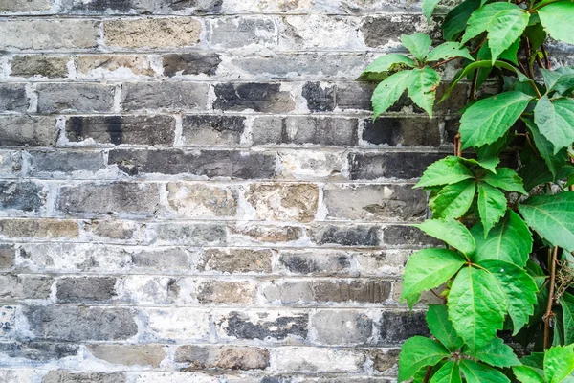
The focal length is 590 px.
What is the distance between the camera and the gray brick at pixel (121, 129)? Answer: about 116.5cm
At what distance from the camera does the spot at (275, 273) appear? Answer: about 117.1cm
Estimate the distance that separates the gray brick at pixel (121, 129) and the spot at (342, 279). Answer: about 52.9cm
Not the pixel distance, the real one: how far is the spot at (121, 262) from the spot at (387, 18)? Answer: about 71.4cm
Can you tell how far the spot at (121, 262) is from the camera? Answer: about 117.6cm
